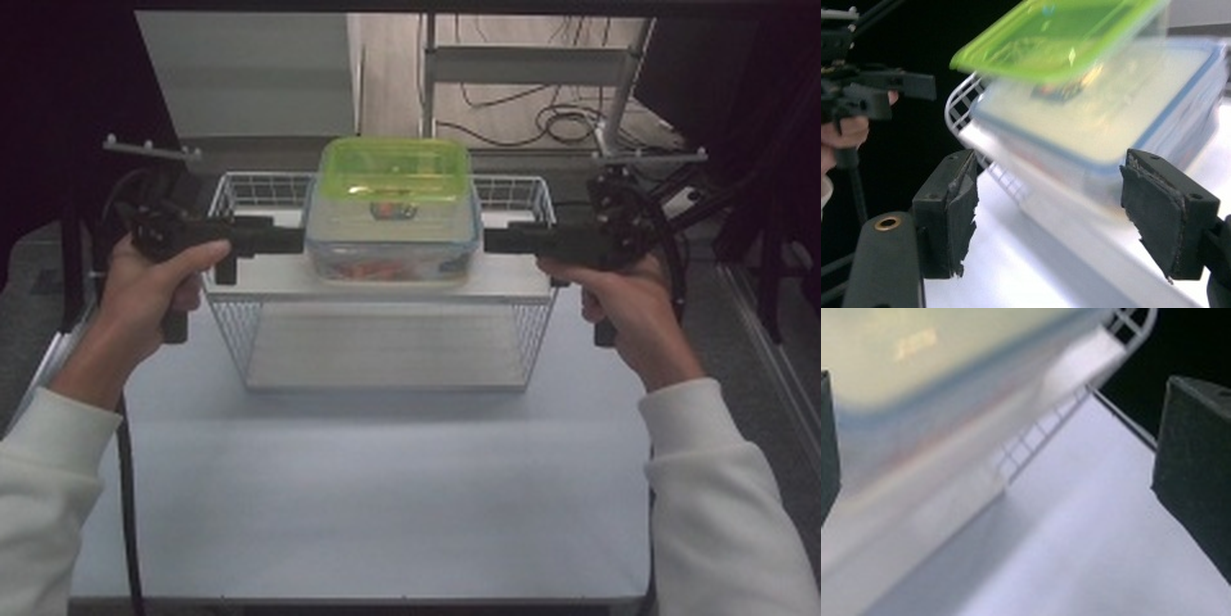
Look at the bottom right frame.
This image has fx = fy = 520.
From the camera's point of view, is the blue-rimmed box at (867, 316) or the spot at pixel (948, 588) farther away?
the spot at pixel (948, 588)
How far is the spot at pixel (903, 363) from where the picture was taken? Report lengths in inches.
6.6 inches
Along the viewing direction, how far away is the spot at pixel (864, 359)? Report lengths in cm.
16.1 centimetres
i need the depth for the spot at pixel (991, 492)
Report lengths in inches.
19.3 inches
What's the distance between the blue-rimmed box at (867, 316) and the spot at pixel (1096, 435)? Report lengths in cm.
48.9 centimetres
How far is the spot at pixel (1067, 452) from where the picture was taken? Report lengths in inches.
23.5 inches
